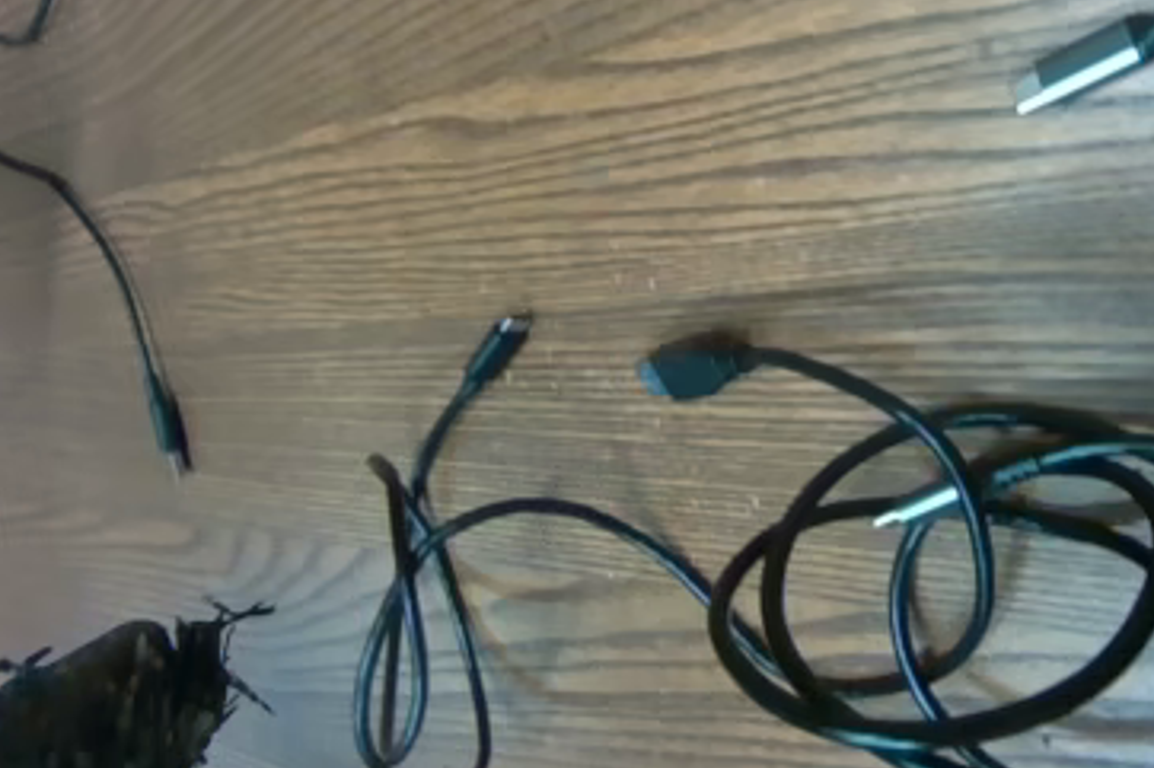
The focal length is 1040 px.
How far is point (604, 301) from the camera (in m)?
0.317
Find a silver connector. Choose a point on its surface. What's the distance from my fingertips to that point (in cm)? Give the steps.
Where the fingertips would meet: pixel (699, 680), depth ≈ 9.5 cm
Silver connector: pixel (1088, 62), depth ≈ 21.8 cm
Forward = object depth - fingertip depth = 21.8 - 9.5 = 12.3 cm
Right of the fingertips ≈ 8.2 cm
Down from the fingertips ≈ -8.5 cm
Straight-line distance = √(forward² + right² + down²) = √(12.3² + 8.2² + (-8.5)²) = 17.1 cm
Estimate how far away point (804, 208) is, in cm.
27.1
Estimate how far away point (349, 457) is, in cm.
41.0
